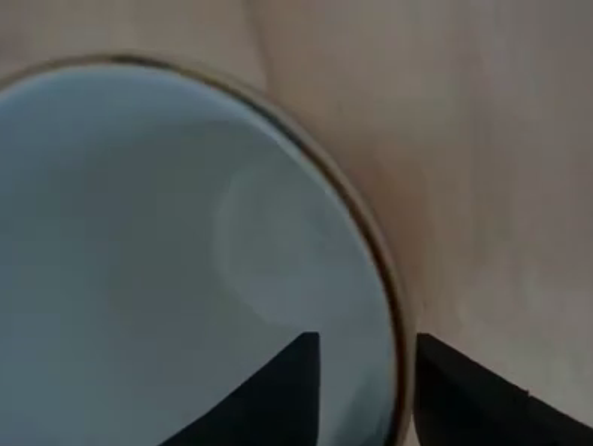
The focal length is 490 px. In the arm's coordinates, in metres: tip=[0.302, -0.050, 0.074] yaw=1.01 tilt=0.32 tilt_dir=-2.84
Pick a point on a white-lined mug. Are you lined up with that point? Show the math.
White-lined mug: at (101, 287)
Spot straight below the gripper: (407, 296)
Offset right in the image ≈ -0.082 m
Offset up in the image ≈ 0.011 m
Image right, in the arm's axes = (cos(yaw), sin(yaw)) = (cos(1.01), sin(1.01)) = (0.532, 0.847)
Image up, in the arm's axes = (-sin(yaw), cos(yaw)) = (-0.847, 0.532)
Move = offset right * image right + offset up * image up = -0.082 * (0.532, 0.847) + 0.011 * (-0.847, 0.532) = (-0.053, -0.064) m
New position = tip + move = (0.302, -0.050) + (-0.053, -0.064) = (0.249, -0.114) m
Distance to move = sqrt((-0.053)^2 + (-0.064)^2) = 0.083 m
Lined up (within 0.02 m)? 0.083 >= 0.02, so no
